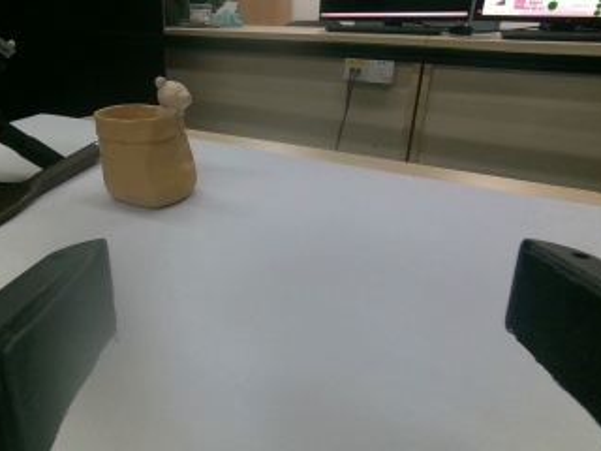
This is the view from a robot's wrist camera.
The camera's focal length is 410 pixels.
What's the distance to the cup located at [147, 156] from the camera position?
a. 708 mm
b. 333 mm
c. 1506 mm
-> b.
What's the depth to pixel [265, 297]?
a. 255 mm
b. 2397 mm
c. 538 mm
d. 1136 mm
-> a.
Which lies at the greater depth: pixel [25, 25] or pixel [545, 288]?
a. pixel [545, 288]
b. pixel [25, 25]
-> b.
At what distance from the camera does pixel [278, 109] appear?
a. 799 mm
b. 1615 mm
-> b.
